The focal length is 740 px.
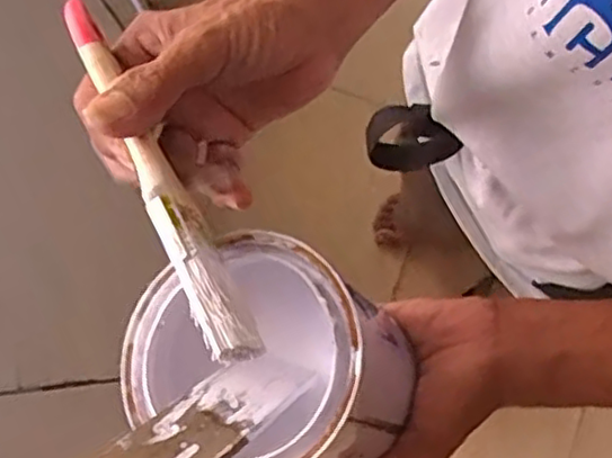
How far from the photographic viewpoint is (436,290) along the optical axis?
1.287m

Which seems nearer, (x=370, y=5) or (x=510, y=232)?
(x=370, y=5)

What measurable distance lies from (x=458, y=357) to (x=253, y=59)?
17.9cm

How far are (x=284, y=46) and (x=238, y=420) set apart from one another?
0.165 meters

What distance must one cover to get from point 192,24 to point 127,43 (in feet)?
0.121

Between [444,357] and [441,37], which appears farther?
[441,37]

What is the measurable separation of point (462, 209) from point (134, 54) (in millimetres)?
311

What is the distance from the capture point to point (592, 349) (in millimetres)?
376

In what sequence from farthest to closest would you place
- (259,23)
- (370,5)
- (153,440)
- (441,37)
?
1. (441,37)
2. (370,5)
3. (259,23)
4. (153,440)

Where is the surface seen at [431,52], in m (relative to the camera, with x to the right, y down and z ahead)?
(0.081, -0.115, 0.475)

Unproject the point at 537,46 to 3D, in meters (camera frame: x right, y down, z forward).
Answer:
(0.100, -0.079, 0.317)

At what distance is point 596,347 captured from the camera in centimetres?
37.6

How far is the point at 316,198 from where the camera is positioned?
4.696 ft

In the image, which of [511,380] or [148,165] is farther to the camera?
[511,380]

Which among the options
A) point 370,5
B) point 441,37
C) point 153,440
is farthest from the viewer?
point 441,37

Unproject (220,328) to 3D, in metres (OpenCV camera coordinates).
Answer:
(-0.031, 0.035, 0.269)

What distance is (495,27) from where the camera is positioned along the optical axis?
351 mm

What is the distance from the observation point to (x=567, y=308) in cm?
38.8

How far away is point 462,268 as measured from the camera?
128.7 centimetres

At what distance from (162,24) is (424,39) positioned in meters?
0.201

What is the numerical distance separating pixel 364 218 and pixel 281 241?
3.775 feet

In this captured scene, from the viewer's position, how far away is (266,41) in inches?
13.01

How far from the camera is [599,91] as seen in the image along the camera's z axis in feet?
1.033
